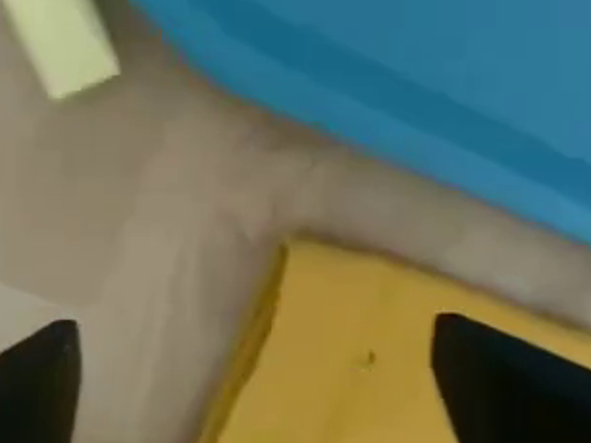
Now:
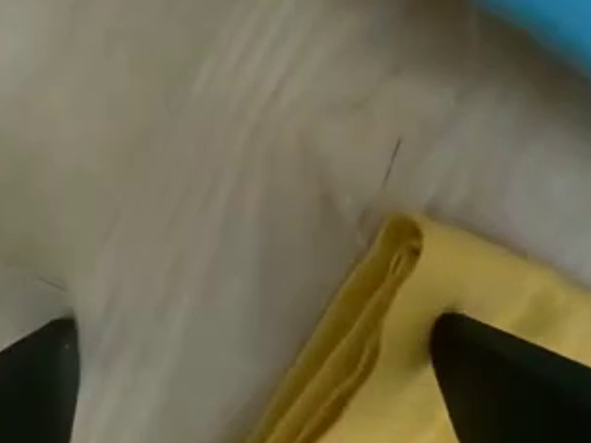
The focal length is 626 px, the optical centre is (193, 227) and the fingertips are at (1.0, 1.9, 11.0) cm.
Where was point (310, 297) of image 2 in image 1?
[240, 296]
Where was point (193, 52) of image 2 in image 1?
[143, 166]
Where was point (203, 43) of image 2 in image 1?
[148, 159]
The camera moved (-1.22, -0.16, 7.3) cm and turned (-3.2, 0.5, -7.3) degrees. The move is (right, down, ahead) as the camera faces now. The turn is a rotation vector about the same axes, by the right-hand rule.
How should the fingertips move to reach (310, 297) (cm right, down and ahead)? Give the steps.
In image 1: (240, 296)
Lens distortion: small
With the camera's turn undone = (240, 296) rotated by (3.2, -0.5, 7.3) degrees = (227, 266)
Disparity in x = 227 - 310 = -83 px
Pixels from centre = 227 - 193 = 34 px
Depth = (focal length * move right - pixels from centre * move ahead) / disparity = (626 * (-1.22) - 34 * 7.3) / (-83) = (-763.72 - 248.2) / (-83) = -1011.92 / (-83) = 12.2 cm
Right of the camera = (x - centre x) * depth / focal length = (310 - 193) * 12.2 / 626 = 2.3 cm
Down from the camera = (y - centre y) * depth / focal length = (297 - 227) * 12.2 / 626 = 1.4 cm
From the fingertips = (right, down, depth) - fingertips = (2.3, 1.4, 12.2) - (1.0, 1.9, 11.0) = (1.3, -0.5, 1.2) cm
Between the fingers? maybe
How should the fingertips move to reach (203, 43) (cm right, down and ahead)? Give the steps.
In image 1: (148, 159)
Lens distortion: small
With the camera's turn undone = (148, 159) rotated by (3.2, -0.5, 7.3) degrees = (153, 118)
Disparity in y = 118 - 43 = 75 px
Pixels from centre = 118 - 227 = -109 px
Depth = (focal length * move down - pixels from centre * move ahead) / disparity = (626 * (-0.16) - (-109) * 7.3) / 75 = (-100.16 - (-795.7)) / 75 = 695.54 / 75 = 9.3 cm
Right of the camera = (x - centre x) * depth / focal length = (203 - 193) * 9.3 / 626 = 0.1 cm
Down from the camera = (y - centre y) * depth / focal length = (43 - 227) * 9.3 / 626 = -2.7 cm
From the fingertips = (right, down, depth) - fingertips = (0.1, -2.7, 9.3) - (1.0, 1.9, 11.0) = (-0.9, -4.6, -1.7) cm
Between the fingers? no
